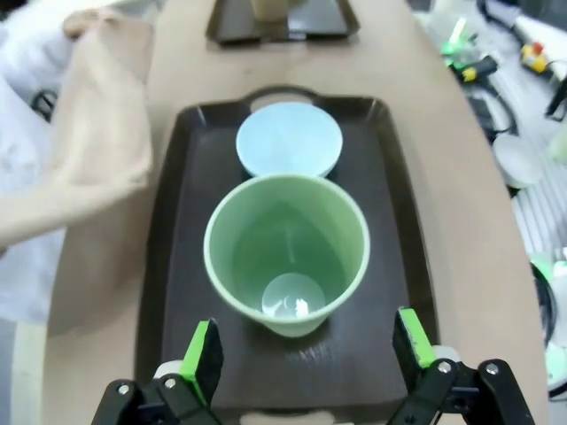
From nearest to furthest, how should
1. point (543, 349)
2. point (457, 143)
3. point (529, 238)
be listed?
point (543, 349), point (457, 143), point (529, 238)

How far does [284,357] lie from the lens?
284 mm

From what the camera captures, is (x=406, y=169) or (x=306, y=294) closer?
(x=306, y=294)

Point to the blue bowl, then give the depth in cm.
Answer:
[289,140], 34.1 cm

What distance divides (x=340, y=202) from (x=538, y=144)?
725mm

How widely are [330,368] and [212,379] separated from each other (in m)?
0.194

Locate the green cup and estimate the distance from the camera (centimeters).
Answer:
[285,251], 27.4 centimeters

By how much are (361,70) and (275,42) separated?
167 mm

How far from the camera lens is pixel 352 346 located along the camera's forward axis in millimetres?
285

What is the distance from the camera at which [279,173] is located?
187mm

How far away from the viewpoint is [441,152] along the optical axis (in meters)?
0.396

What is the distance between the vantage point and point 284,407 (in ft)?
0.856

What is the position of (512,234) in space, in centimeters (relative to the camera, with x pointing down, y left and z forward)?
(2.1, -28.8, 33.4)

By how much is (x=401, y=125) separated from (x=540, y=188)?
404 millimetres

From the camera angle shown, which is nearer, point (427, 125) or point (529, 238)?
point (427, 125)

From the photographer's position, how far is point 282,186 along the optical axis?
0.195m

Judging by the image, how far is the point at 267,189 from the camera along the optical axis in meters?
0.195

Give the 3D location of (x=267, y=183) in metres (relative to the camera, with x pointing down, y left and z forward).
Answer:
(-0.020, 0.010, 0.190)

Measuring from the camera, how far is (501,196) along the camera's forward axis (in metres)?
0.360
